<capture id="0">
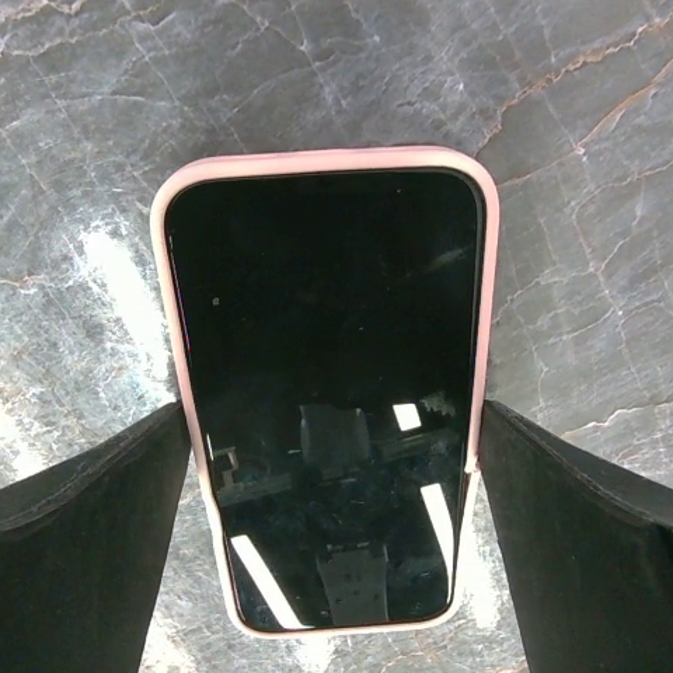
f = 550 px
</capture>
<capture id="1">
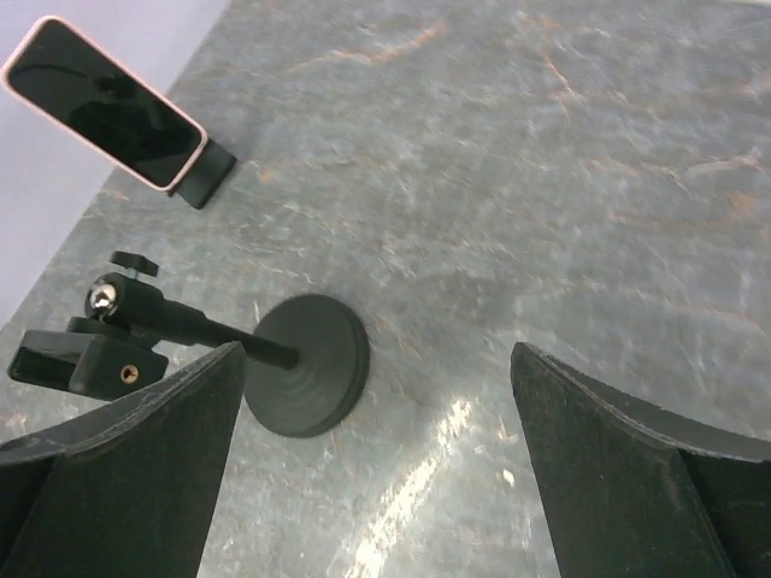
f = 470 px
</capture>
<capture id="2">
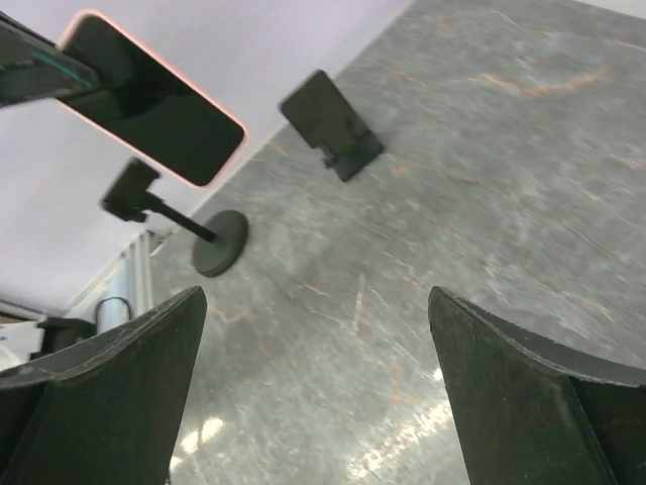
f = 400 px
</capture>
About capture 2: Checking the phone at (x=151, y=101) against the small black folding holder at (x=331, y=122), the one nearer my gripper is the phone.
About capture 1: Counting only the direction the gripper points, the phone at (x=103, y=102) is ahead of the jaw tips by 31 cm.
